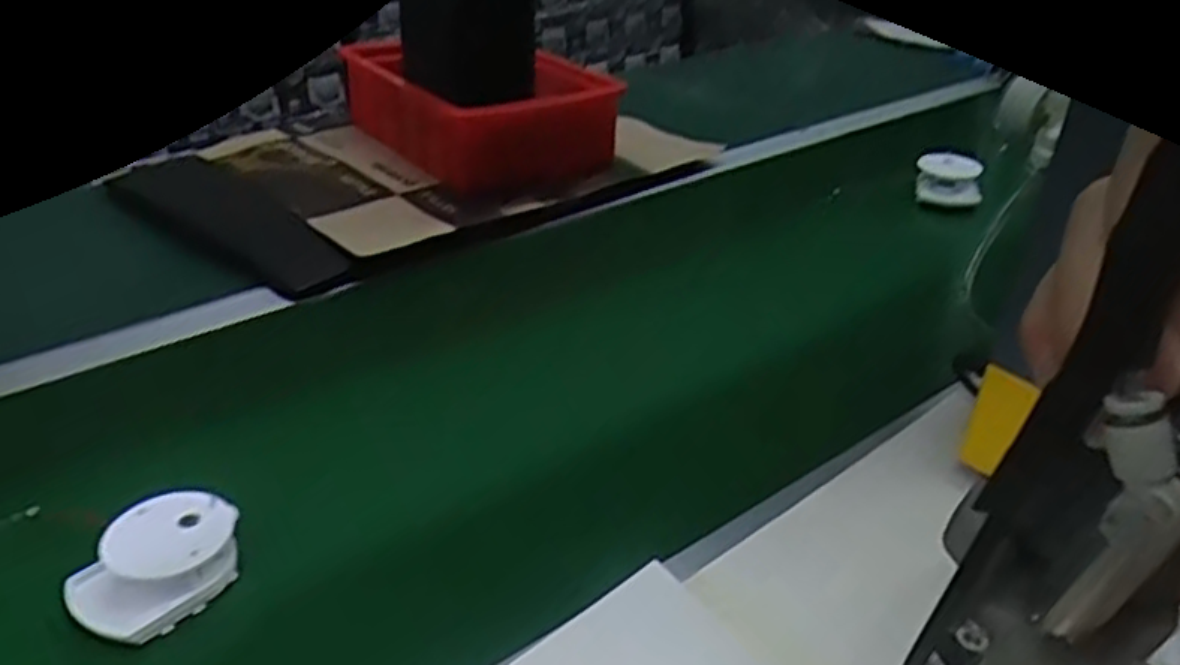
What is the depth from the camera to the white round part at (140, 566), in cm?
50.6
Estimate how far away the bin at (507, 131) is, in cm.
106.7
